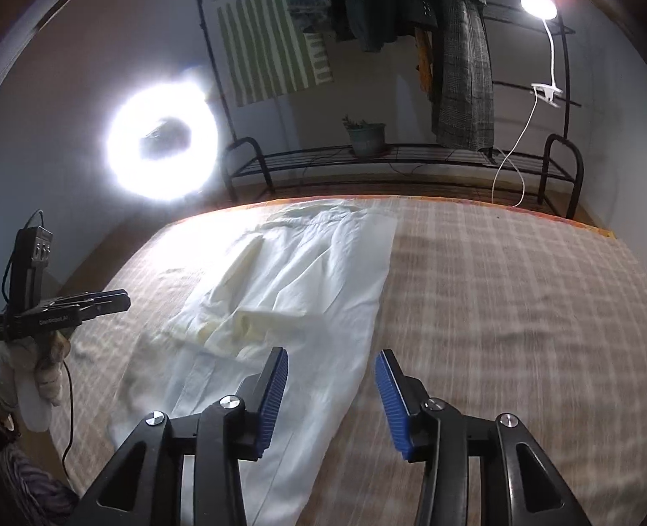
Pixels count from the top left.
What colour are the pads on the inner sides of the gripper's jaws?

Blue

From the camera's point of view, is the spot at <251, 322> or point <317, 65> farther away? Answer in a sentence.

Given point <317, 65> and the spot at <251, 322>, the farther one from the lens is point <317, 65>.

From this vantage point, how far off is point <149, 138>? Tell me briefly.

The camera's distance to point <149, 138> comes out to 46.3 centimeters.

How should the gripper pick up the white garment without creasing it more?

Pinch it gently by an edge, lift it slowly and keep the fabric spread out rather than bunching it.

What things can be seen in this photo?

A white garment on a checked cloth, a black metal rack with hanging clothes and a small potted plant, a bright ring light, another lamp with a white cord, and black grippers.

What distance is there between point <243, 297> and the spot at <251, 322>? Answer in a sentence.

Between point <243, 297> and the spot at <251, 322>, the distance is 4.5 centimeters.

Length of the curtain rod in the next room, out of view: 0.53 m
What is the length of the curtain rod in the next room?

0.53 m

